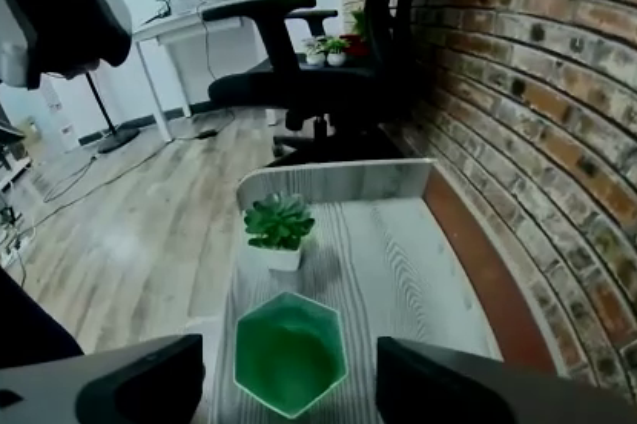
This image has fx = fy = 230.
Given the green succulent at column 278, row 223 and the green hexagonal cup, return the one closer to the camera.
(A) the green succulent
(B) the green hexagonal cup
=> (B) the green hexagonal cup
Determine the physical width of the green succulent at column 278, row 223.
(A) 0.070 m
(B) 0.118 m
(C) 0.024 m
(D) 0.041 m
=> (A) 0.070 m
